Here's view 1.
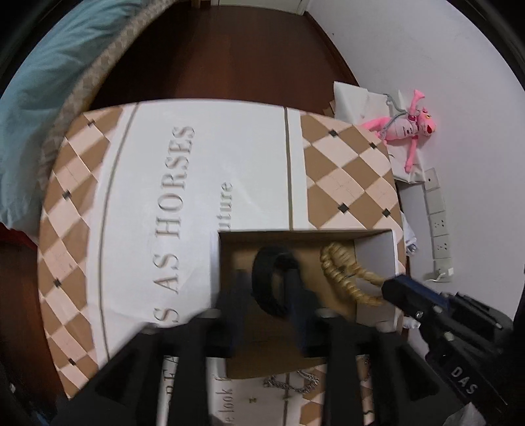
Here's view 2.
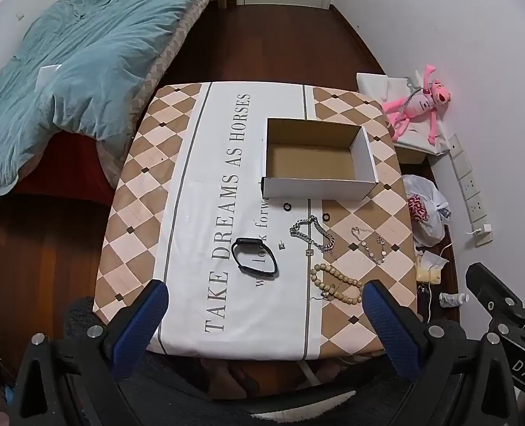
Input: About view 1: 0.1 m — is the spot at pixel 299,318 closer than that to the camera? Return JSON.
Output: {"answer": true}
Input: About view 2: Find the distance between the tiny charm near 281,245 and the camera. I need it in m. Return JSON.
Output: {"answer_m": 0.370}
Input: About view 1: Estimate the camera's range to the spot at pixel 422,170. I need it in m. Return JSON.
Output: {"answer_m": 0.606}
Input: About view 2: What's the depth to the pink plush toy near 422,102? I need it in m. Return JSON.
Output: {"answer_m": 0.735}
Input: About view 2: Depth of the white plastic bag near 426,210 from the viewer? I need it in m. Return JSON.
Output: {"answer_m": 0.683}
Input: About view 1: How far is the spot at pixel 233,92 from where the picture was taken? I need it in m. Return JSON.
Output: {"answer_m": 0.802}
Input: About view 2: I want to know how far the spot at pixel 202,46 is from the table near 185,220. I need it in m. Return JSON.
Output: {"answer_m": 1.555}
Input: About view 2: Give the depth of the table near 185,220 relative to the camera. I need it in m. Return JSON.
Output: {"answer_m": 0.384}
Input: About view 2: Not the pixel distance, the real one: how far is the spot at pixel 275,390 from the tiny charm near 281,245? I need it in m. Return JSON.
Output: {"answer_m": 0.602}
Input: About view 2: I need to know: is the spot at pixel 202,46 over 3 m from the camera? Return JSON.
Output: {"answer": false}
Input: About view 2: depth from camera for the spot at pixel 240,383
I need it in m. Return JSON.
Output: {"answer_m": 0.614}
